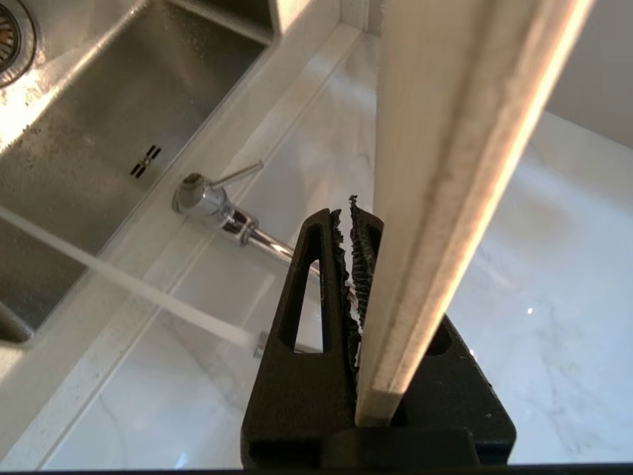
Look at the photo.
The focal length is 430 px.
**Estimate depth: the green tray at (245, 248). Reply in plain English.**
I don't see the green tray anywhere in the frame.

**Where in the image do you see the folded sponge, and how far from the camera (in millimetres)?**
I can't tell, because I don't see any folded sponge.

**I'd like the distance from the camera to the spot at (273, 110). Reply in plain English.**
The depth is 658 millimetres.

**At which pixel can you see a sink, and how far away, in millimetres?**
(49, 151), 518 millimetres

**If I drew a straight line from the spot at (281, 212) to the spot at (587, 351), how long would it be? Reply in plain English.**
It comes to 465 millimetres.

